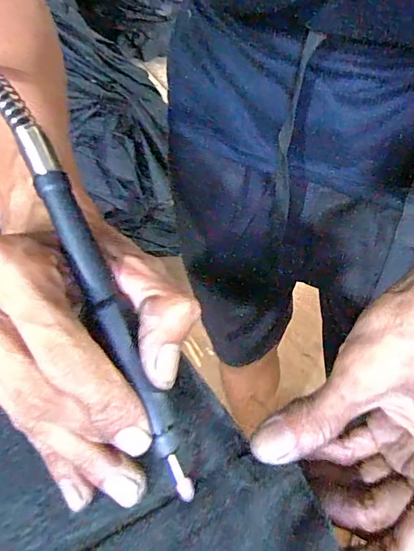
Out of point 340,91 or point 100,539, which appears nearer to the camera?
point 100,539

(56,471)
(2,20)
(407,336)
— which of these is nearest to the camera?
(407,336)

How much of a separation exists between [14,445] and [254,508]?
113 millimetres

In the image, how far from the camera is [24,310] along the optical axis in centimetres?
17.6

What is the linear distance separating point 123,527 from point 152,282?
0.320ft

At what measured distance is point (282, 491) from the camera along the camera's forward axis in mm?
194

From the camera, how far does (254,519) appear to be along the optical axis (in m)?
0.189

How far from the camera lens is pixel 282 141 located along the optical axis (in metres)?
0.381

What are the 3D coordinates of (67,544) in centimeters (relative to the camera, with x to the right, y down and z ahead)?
(-5.3, 10.5, 19.7)

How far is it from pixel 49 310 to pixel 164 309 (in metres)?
0.043

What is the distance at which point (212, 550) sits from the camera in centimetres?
18.5

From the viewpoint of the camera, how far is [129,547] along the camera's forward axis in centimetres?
18.8

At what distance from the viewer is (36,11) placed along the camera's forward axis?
0.326 m

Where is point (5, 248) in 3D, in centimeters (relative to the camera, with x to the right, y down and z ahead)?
(-7.4, -1.1, 18.1)

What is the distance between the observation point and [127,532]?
19.1 centimetres

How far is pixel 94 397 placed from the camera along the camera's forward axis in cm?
17.7

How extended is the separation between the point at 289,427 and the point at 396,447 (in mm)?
56

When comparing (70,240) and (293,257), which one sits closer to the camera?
(70,240)

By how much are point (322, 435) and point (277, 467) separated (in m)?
0.024

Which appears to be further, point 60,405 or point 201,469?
point 201,469

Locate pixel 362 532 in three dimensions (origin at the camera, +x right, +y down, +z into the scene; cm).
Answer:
(6.8, 10.9, 19.2)

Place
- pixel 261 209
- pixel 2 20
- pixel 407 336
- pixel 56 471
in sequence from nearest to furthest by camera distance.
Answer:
pixel 407 336 < pixel 56 471 < pixel 2 20 < pixel 261 209

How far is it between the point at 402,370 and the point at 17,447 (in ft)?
0.574
